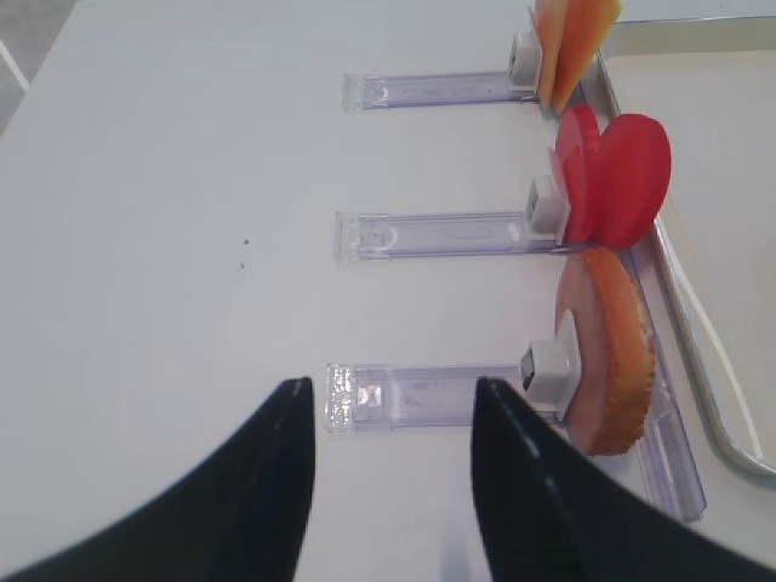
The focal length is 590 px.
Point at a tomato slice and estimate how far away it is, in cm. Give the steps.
Pixel: (634, 142)
Edges: (627, 246), (640, 115)
Apparent size = √((640 - 627)² + (246 - 115)²) = 132 px
True size ≈ 7.5 cm
Depth = focal length · true size / apparent size = 590 · 7.5 / 132 = 33.5 cm
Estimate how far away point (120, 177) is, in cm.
45.0
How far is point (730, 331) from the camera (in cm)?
34.3
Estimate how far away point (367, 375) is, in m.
0.343
